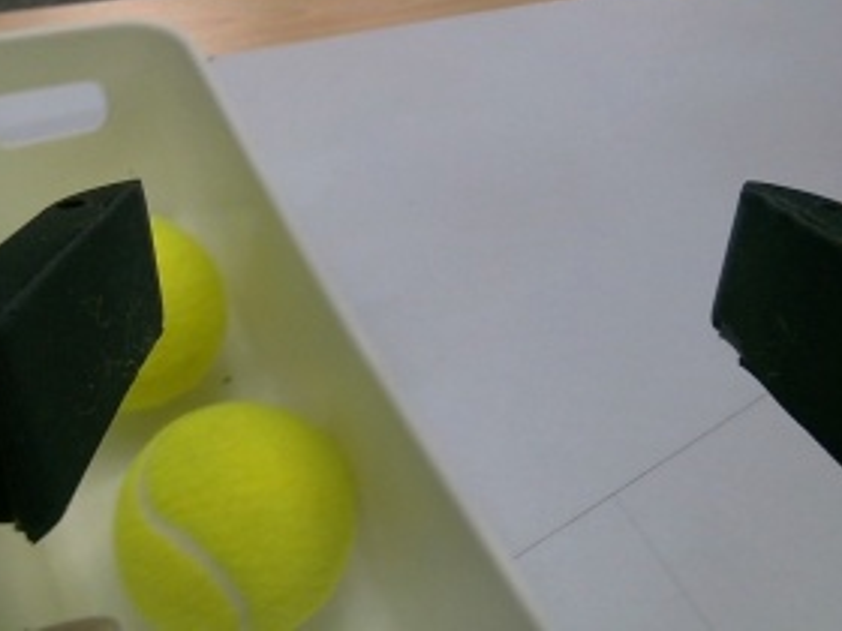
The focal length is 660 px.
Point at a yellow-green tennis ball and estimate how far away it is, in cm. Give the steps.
Position in the image: (236, 518)
Edges: (115, 516), (356, 516)
Size in the image = 356 - 115 = 241 px
True size ≈ 6.5 cm
Depth = focal length · true size / size in the image = 660 · 6.5 / 241 = 17.8 cm
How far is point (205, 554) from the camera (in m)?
0.164
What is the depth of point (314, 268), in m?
0.172
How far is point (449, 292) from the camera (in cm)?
29.8
